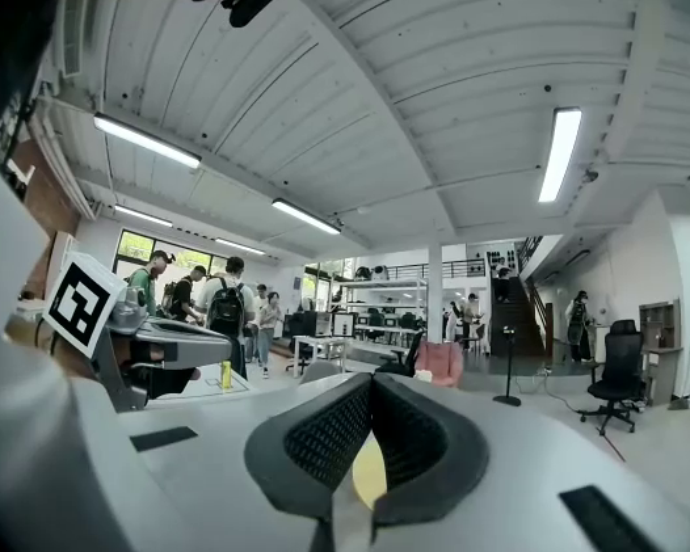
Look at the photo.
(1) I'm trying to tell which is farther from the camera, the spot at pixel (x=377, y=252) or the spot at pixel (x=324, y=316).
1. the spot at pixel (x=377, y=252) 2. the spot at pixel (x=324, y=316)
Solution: 1.
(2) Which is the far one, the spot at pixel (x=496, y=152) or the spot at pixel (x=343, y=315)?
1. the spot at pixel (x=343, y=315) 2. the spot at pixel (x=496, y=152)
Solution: 1.
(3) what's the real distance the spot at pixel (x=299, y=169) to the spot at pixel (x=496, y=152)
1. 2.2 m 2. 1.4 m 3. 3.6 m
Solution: 1.
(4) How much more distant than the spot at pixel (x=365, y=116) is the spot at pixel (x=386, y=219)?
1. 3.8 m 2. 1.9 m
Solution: 2.
